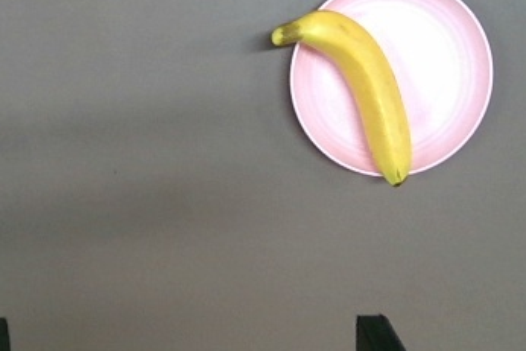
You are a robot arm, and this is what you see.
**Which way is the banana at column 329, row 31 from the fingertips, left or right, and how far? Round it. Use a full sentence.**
Lining my fingers up with the banana at column 329, row 31 takes a sideways move of 0.11 m right.

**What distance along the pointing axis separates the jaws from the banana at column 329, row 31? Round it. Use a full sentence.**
The forward distance from the fingertips along the approach axis to the banana at column 329, row 31 is 0.39 m.

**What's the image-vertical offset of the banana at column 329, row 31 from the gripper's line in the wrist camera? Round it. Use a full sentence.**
In the tool frame, the banana at column 329, row 31's up/down displacement from the approach line is 0.09 m up.

